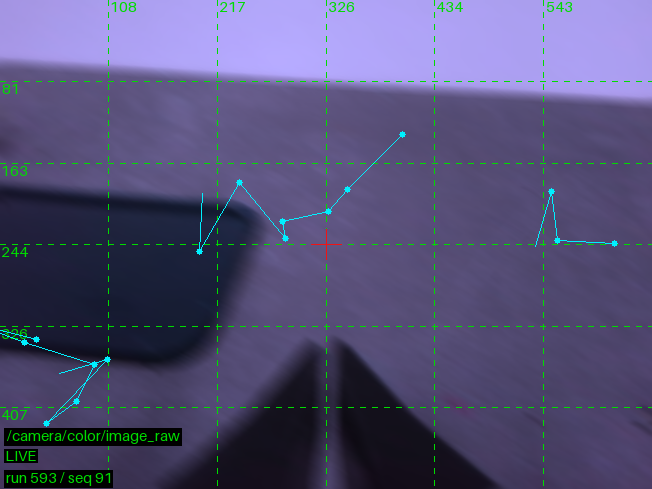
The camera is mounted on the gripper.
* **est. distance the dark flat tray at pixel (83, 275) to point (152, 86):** 16 inches
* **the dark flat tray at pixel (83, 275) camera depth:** 13 inches
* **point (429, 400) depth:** 10 inches
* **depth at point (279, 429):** 3 inches
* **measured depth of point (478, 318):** 12 inches
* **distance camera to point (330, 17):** 25 inches
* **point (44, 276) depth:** 13 inches
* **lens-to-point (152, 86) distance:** 26 inches
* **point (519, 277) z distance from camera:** 13 inches
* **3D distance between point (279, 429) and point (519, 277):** 12 inches
